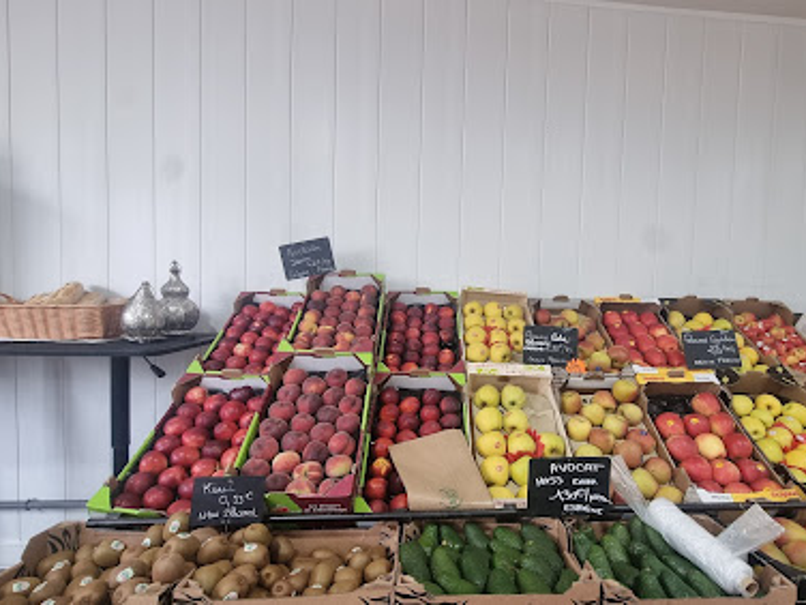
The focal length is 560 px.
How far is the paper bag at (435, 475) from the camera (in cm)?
199.0
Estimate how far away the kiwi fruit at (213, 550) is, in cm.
151.4
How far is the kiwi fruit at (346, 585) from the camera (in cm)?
142.6
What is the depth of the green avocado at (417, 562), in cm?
149.3
